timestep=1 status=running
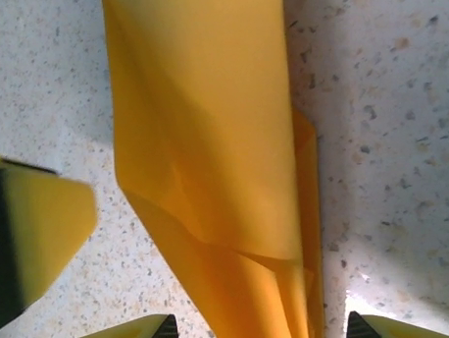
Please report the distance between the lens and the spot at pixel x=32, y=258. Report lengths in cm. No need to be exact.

10 cm

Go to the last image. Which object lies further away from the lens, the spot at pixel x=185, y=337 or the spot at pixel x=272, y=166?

The spot at pixel x=185, y=337

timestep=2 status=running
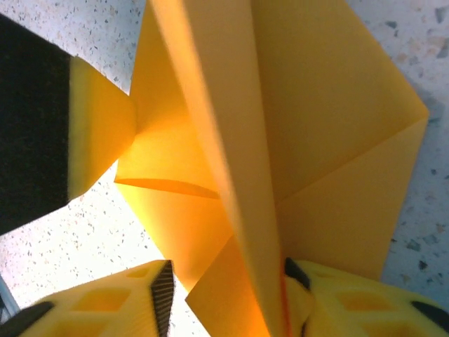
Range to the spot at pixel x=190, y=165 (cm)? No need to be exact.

11 cm

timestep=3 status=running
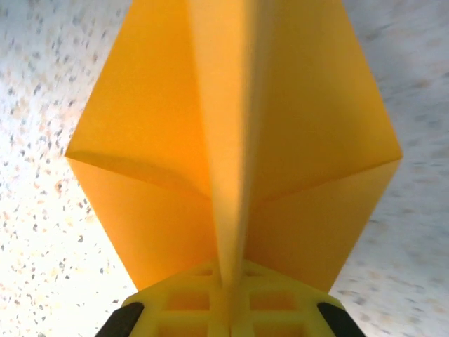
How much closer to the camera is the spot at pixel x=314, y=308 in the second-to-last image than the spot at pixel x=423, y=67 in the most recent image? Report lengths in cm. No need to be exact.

3 cm

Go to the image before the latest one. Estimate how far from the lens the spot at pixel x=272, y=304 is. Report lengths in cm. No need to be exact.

8 cm

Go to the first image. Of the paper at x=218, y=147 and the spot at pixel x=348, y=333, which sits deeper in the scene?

The paper at x=218, y=147

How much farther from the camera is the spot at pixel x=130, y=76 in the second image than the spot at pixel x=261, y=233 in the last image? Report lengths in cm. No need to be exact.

6 cm

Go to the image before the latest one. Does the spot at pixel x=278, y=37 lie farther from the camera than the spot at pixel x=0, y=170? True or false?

True

